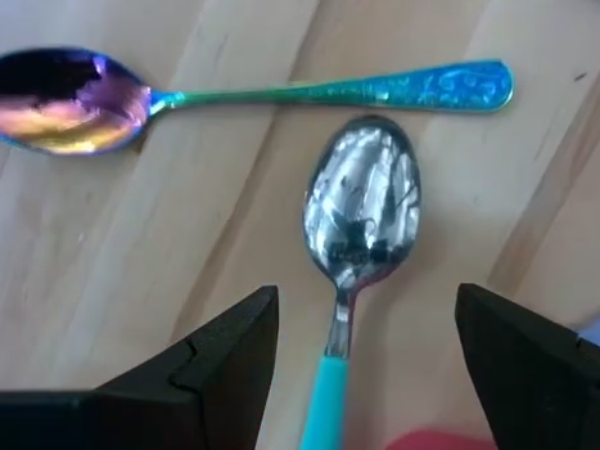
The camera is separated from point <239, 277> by 15.6 cm.
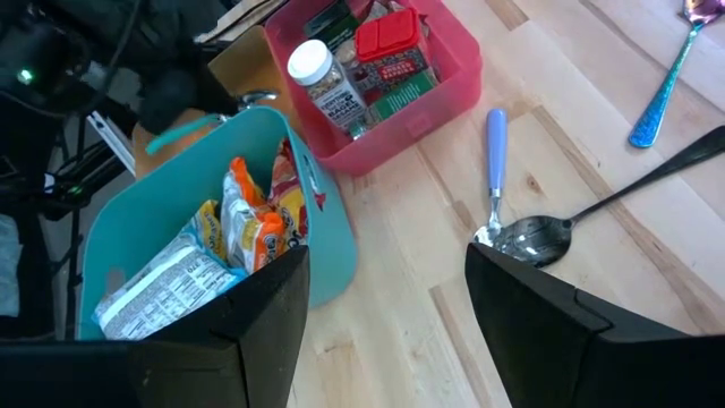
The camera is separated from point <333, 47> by 42.0 cm.
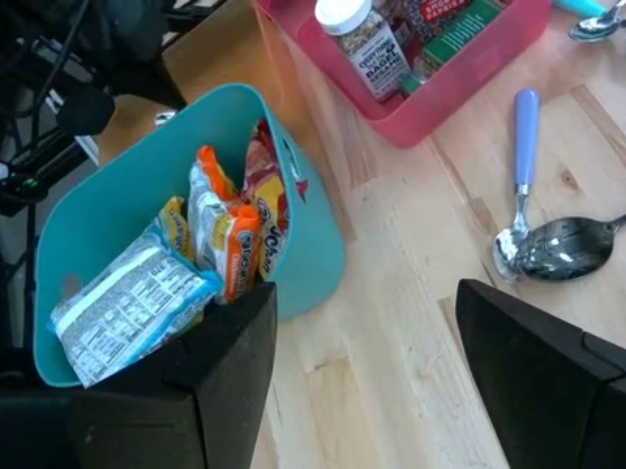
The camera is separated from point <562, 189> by 30.8 cm.
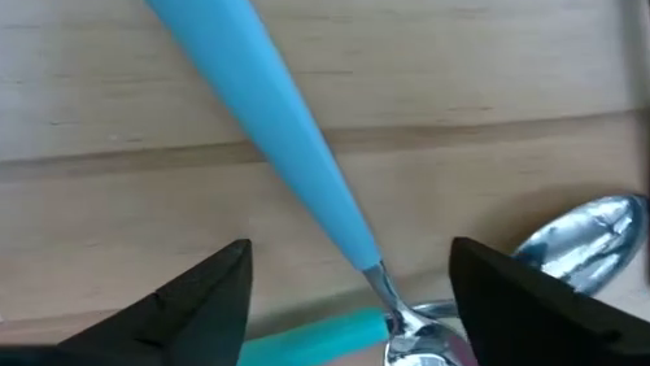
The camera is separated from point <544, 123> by 10.6 cm.
